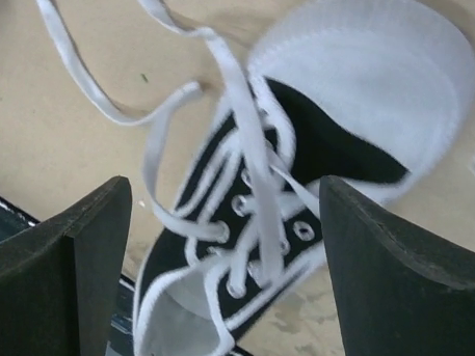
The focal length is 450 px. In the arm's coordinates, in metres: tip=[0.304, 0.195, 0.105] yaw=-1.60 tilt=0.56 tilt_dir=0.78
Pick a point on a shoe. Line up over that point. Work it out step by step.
Shoe: at (344, 105)
Spot straight below the gripper: (277, 113)
Error right in the image ≈ 0.027 m
Error up in the image ≈ 0.009 m
Image right, in the arm's axes = (cos(yaw), sin(yaw)) = (cos(-1.60), sin(-1.60)) = (-0.029, -1.000)
Image up, in the arm's axes = (-sin(yaw), cos(yaw)) = (1.000, -0.029)
Move = error right × image right + error up × image up = 0.027 × (-0.029, -1.000) + 0.009 × (1.000, -0.029) = (0.008, -0.027) m
New position = tip + move = (0.304, 0.195) + (0.008, -0.027) = (0.312, 0.168) m
Distance to move = √(0.008² + (-0.027)²) = 0.028 m
Lined up before moving (within 0.02 m)? 0.028 ≥ 0.02, so no
